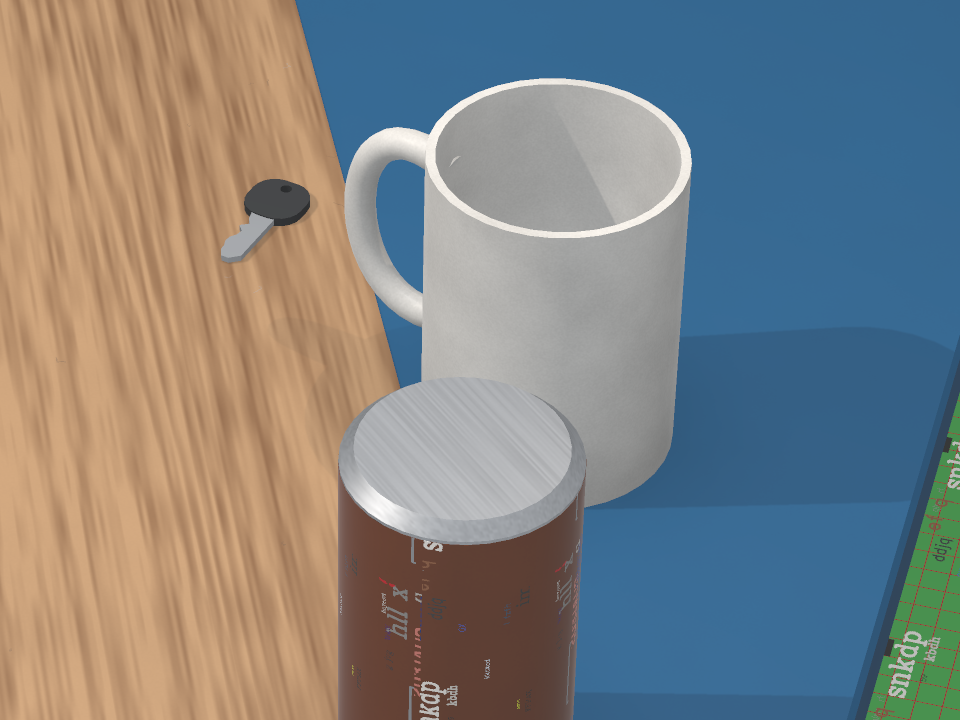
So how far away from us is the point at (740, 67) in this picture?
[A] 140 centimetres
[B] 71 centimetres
[A] 140 centimetres
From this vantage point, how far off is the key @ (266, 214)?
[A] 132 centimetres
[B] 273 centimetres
[A] 132 centimetres
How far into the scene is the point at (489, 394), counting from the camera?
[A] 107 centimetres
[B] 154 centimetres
[A] 107 centimetres
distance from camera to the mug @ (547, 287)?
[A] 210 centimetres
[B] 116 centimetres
[B] 116 centimetres
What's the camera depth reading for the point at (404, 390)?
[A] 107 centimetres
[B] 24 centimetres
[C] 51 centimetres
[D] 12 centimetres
[A] 107 centimetres
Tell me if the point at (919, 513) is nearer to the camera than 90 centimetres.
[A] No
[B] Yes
[A] No
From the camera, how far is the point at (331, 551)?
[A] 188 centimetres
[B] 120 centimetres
[B] 120 centimetres
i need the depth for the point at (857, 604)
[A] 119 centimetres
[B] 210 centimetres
[A] 119 centimetres
